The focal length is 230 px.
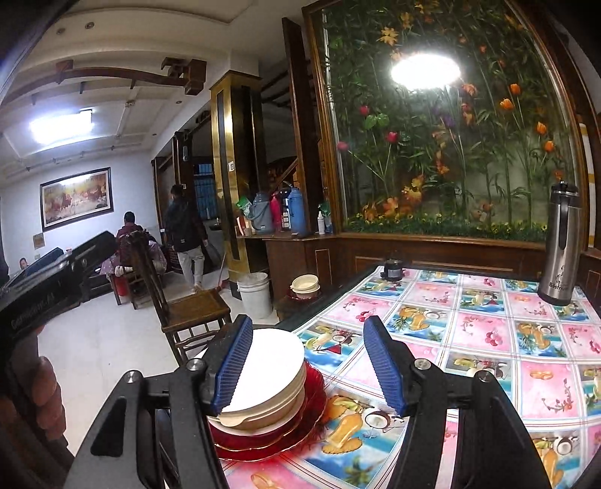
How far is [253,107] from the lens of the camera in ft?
6.873

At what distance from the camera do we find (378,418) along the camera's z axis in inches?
9.26

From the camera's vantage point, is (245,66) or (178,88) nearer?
(245,66)

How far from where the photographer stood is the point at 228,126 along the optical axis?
198.9 cm

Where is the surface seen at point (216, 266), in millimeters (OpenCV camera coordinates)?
(-1651, 149, 3996)

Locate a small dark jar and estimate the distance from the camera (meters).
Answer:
(393, 269), 0.667 meters

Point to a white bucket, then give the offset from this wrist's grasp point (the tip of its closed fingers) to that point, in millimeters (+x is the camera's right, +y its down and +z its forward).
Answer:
[255,293], offset (-453, 277, 1885)

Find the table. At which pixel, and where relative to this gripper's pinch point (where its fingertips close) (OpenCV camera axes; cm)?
(488,339), offset (34.8, 11.7, 19.1)

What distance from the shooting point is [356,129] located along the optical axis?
1.423m

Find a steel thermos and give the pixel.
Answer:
[562,245]

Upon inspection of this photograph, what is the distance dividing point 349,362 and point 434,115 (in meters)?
1.442

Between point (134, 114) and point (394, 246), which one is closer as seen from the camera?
point (394, 246)

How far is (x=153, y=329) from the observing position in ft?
6.282

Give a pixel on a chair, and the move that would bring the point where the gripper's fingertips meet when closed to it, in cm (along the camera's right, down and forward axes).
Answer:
[188,301], offset (-77.5, 24.3, 122.6)

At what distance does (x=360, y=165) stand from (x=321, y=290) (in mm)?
910

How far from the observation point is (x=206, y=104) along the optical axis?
7.860 feet

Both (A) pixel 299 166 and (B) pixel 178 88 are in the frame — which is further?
(B) pixel 178 88

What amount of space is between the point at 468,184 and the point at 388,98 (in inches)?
29.75

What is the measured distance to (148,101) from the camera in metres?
2.236

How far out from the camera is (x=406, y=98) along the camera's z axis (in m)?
1.117

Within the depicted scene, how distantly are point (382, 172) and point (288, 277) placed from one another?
3.512 ft

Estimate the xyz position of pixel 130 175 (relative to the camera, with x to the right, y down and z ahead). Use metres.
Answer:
(-3.755, -1.768, 3.643)
